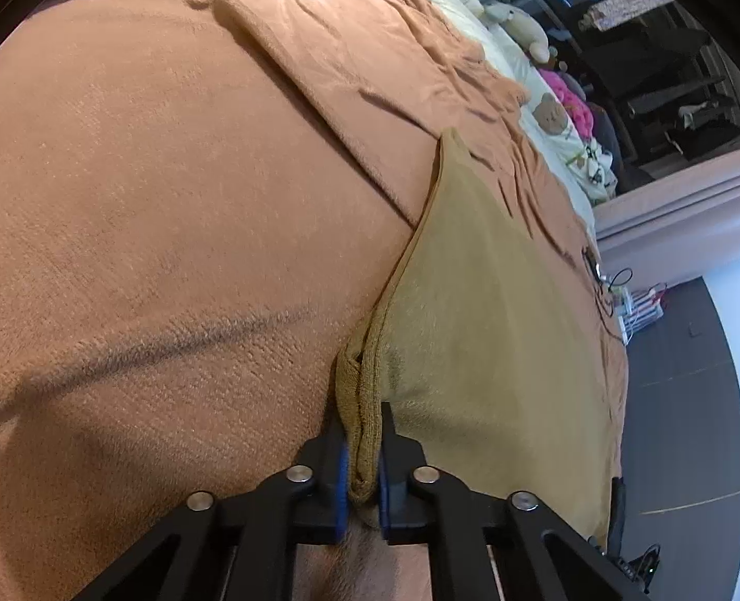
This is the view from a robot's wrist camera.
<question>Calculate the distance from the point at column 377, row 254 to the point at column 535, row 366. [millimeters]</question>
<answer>174 mm</answer>
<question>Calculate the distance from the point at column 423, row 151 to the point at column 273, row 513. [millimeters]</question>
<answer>252 mm</answer>
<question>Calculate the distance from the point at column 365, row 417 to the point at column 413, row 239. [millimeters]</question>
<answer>103 mm</answer>
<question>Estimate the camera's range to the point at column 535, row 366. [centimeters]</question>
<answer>23.4 cm</answer>
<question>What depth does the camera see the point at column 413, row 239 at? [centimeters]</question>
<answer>16.9 cm</answer>
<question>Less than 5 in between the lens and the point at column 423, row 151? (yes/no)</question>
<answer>no</answer>
